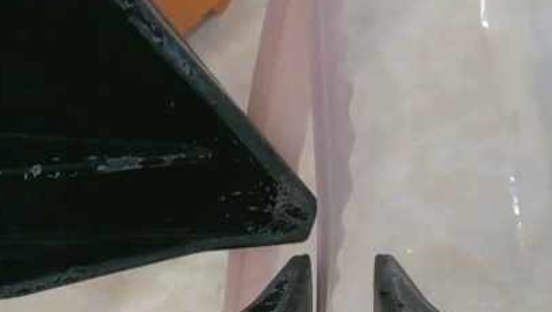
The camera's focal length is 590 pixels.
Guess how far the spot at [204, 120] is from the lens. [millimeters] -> 119 mm or so.
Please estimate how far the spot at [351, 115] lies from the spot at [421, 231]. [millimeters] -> I'd say 87 mm.
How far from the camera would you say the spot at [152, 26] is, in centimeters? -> Close to 10.5 cm.
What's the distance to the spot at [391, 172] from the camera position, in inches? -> Roughly 14.0 in from the viewpoint.
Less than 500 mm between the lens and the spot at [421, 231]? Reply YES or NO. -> YES
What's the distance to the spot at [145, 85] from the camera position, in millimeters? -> 111 mm, roughly.
